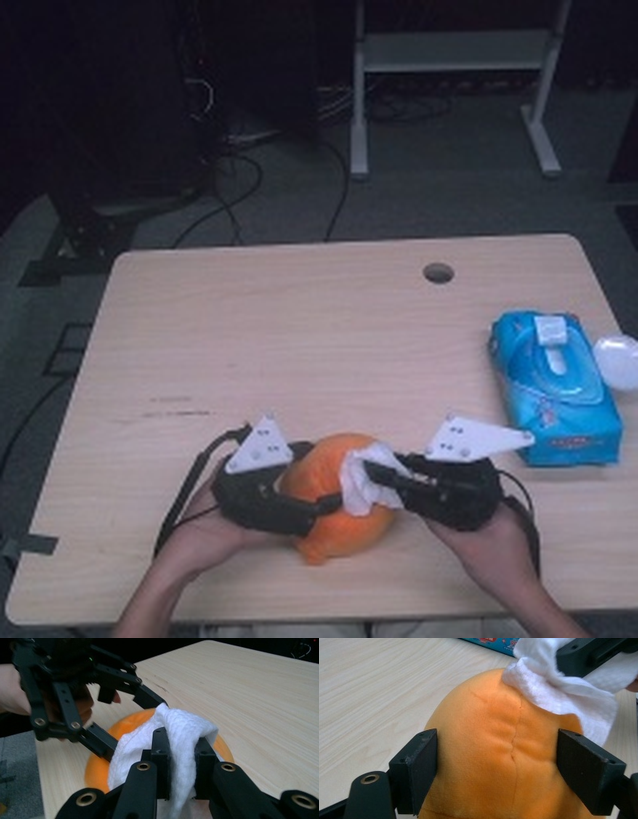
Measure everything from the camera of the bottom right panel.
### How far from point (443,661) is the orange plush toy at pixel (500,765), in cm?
Close to 25.8 cm.

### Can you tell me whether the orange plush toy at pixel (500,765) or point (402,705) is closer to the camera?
The orange plush toy at pixel (500,765).

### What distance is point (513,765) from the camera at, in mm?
Maybe 81 mm.

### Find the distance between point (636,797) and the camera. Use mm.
Roughly 56 mm.

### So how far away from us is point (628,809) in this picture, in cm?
The camera is 6.1 cm from point (628,809).

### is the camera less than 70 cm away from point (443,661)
yes

